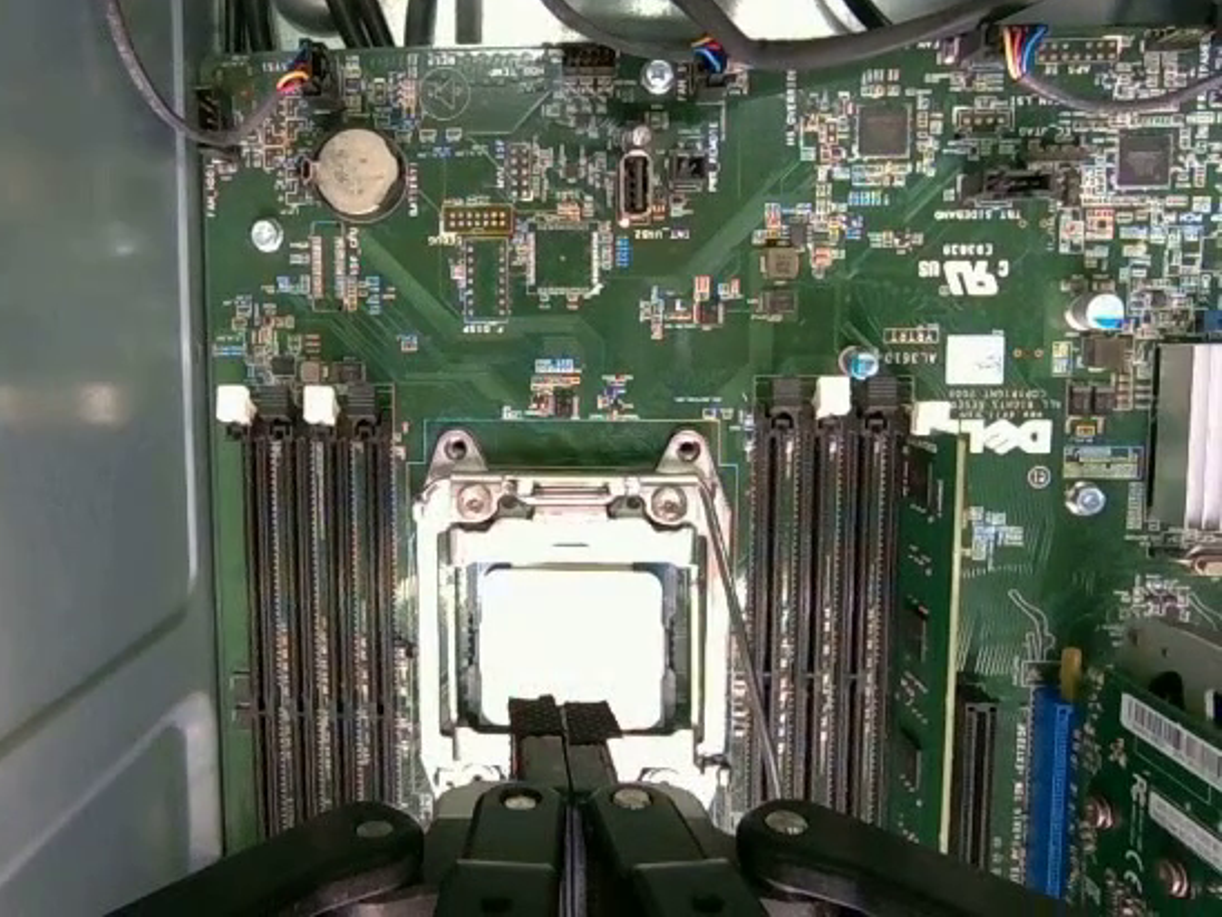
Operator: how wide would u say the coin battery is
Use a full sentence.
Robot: The coin battery is roughly 0.020 meters across.
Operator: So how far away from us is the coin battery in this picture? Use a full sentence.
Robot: Measured from the camera, the coin battery is 0.207 meters away.
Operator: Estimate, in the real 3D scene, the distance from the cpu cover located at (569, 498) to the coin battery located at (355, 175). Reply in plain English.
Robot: Straight-line distance, the cpu cover to the coin battery: 0.091 meters.
